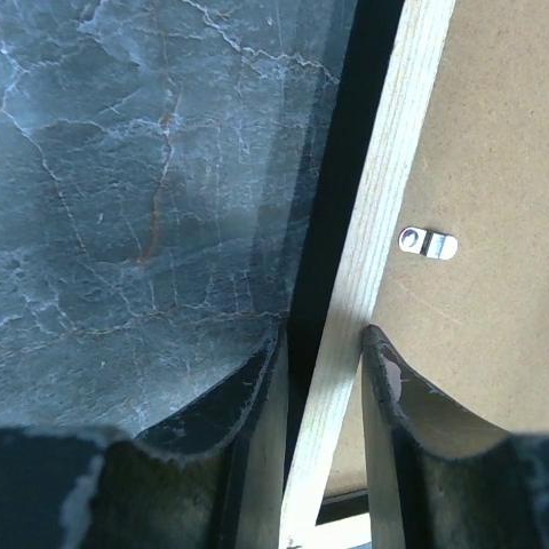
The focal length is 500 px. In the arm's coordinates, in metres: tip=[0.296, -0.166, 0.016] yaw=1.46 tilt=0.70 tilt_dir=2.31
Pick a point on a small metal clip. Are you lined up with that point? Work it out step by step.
Small metal clip: at (422, 243)
Going straight down, the gripper lands at: (324, 337)
Gap right in the image ≈ 0.033 m
Gap up in the image ≈ 0.025 m
Image right, in the arm's axes = (cos(yaw), sin(yaw)) = (cos(1.46), sin(1.46)) = (0.111, 0.994)
Image up, in the arm's axes = (-sin(yaw), cos(yaw)) = (-0.994, 0.111)
Move = gap right × image right + gap up × image up = 0.033 × (0.111, 0.994) + 0.025 × (-0.994, 0.111) = (-0.021, 0.036) m
Goal = tip + move = (0.296, -0.166) + (-0.021, 0.036) = (0.275, -0.130) m
Length of the move = √((-0.021)² + 0.036²) = 0.042 m
Lined up (within 0.02 m)? 0.042 ≥ 0.02, so no
